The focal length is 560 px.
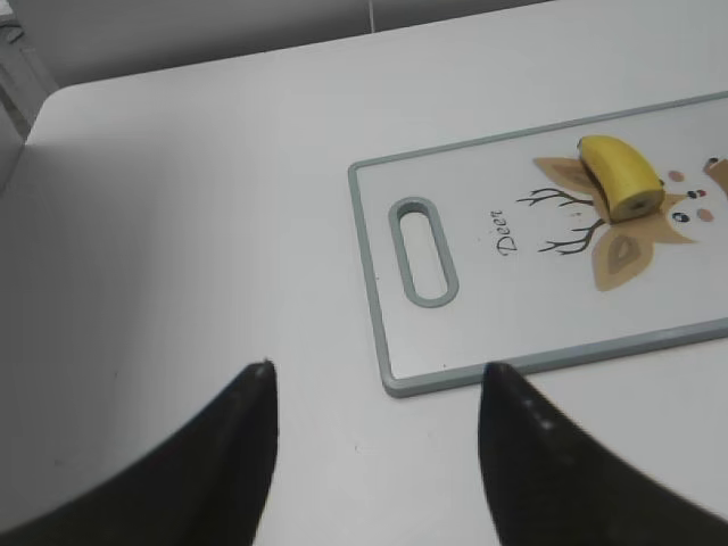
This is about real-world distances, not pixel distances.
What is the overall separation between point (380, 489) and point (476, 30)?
48.9cm

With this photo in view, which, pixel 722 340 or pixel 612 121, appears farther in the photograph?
pixel 612 121

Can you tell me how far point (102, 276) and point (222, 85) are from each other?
0.257 m

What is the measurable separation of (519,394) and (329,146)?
1.443ft

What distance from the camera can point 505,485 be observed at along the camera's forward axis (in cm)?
10.1

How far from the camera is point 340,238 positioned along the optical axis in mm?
445

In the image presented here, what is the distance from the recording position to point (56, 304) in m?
0.439

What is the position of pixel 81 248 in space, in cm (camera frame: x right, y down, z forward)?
(-23.7, -0.4, 47.3)

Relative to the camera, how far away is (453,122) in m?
0.518

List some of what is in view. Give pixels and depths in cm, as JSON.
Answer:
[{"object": "board", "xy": [501, 331], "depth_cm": 36.9}]

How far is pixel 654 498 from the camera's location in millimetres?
71

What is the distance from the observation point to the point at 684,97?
499 mm

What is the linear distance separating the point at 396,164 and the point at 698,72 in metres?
0.295

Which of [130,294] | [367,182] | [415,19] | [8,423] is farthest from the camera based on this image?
[415,19]

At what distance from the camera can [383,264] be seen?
1.368 ft

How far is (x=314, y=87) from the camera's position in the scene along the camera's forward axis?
0.581 m

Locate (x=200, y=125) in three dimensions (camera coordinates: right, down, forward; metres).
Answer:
(-0.164, -0.128, 0.563)
